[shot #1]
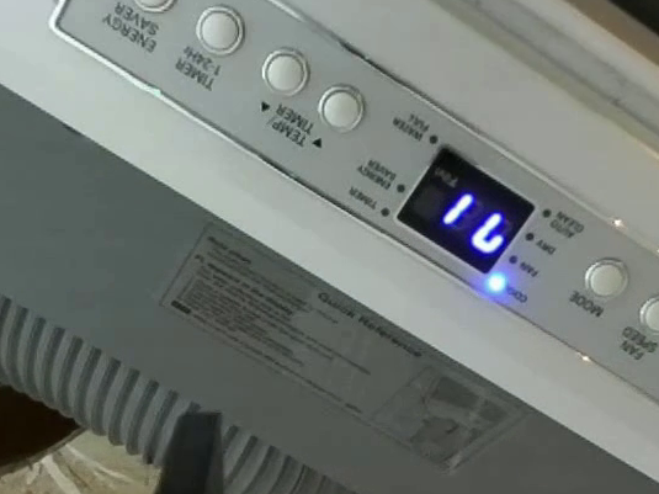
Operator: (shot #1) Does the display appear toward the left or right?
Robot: Right.
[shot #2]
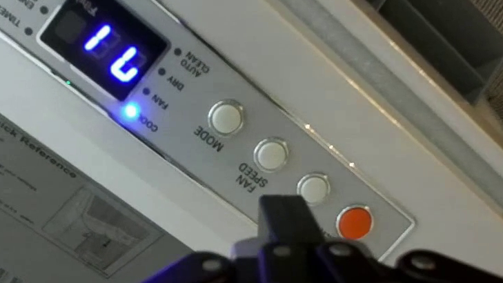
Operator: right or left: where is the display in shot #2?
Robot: Left.
